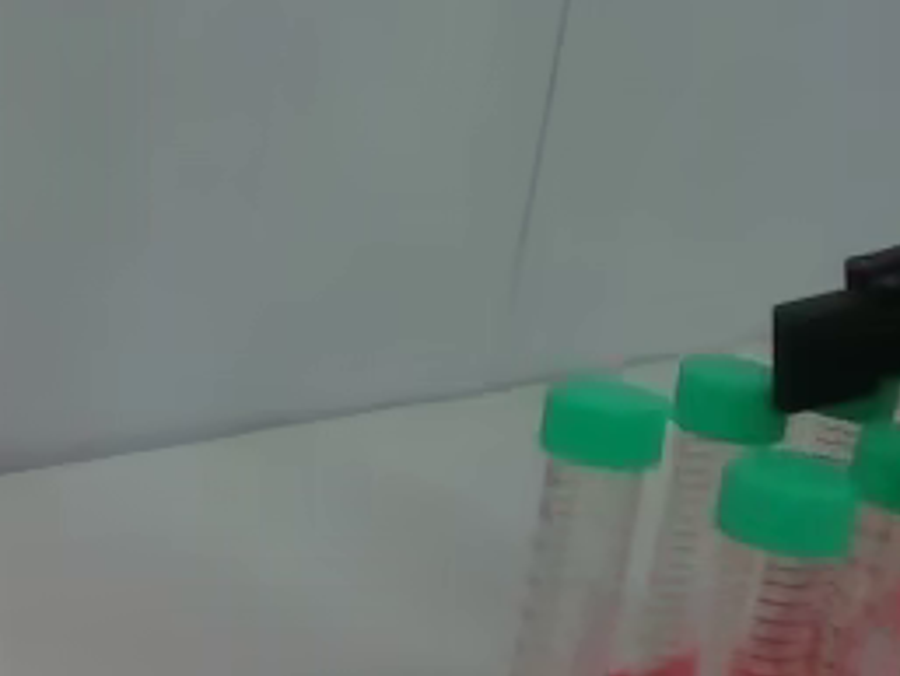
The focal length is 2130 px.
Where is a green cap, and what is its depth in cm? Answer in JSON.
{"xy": [597, 422], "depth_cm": 34.4}
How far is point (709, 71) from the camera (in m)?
0.786
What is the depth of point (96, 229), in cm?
60.1
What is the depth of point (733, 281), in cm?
83.8
